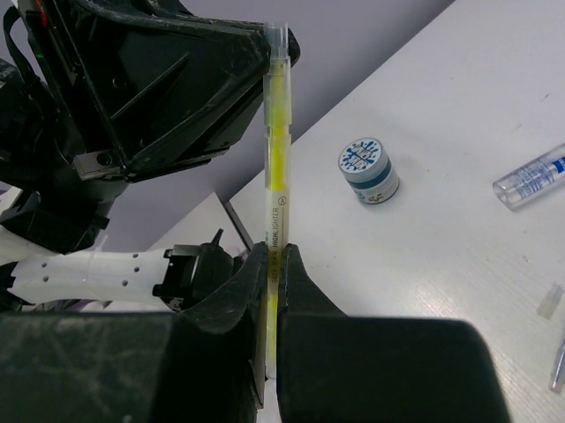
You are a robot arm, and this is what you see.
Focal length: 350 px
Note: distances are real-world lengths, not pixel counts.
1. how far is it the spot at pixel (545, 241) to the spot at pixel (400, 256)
About 14.8 cm
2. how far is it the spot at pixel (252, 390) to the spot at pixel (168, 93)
About 11.9 cm
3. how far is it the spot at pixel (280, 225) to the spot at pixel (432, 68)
About 56.7 cm
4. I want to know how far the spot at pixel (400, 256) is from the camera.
About 42.3 cm
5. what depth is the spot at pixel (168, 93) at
About 14.3 cm
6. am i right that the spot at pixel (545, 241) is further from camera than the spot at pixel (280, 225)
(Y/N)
Y
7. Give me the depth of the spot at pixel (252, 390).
About 7.1 cm
